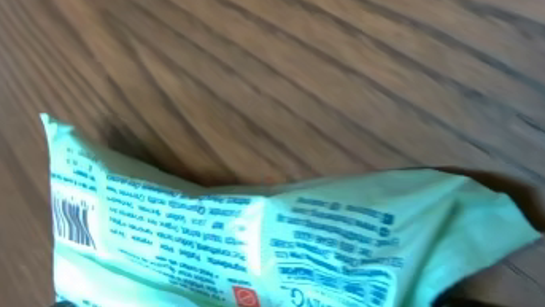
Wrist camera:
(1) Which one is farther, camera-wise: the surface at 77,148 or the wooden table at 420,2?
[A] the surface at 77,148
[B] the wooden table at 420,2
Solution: [A]
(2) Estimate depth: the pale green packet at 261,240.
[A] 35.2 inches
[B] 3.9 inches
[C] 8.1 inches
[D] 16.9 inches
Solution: [B]
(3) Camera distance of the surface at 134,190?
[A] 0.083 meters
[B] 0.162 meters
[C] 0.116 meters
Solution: [C]
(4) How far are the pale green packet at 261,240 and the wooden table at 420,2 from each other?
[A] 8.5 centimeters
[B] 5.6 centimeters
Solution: [B]
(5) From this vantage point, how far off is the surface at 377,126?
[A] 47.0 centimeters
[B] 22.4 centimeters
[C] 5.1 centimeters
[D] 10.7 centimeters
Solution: [D]
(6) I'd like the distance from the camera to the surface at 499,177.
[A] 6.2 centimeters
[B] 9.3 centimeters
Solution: [B]
